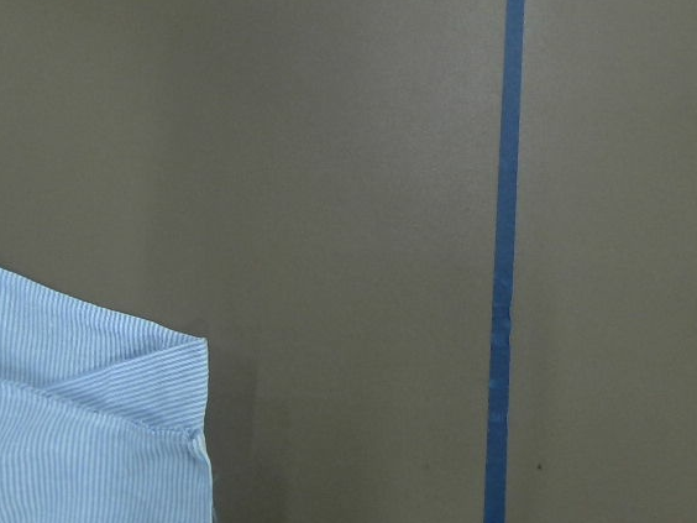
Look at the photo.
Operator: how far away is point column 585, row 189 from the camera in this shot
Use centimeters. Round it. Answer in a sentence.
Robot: Point column 585, row 189 lies at roughly 30 centimeters from the camera.
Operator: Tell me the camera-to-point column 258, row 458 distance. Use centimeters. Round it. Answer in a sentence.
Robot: The range from the camera to point column 258, row 458 is 28 centimeters.
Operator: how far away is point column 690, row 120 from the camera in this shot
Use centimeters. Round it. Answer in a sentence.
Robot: The depth of point column 690, row 120 is 31 centimeters.
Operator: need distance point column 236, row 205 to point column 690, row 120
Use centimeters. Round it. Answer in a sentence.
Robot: The distance of point column 236, row 205 from point column 690, row 120 is about 25 centimeters.
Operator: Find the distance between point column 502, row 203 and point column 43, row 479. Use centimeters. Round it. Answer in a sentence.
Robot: The distance separating point column 502, row 203 and point column 43, row 479 is roughly 27 centimeters.
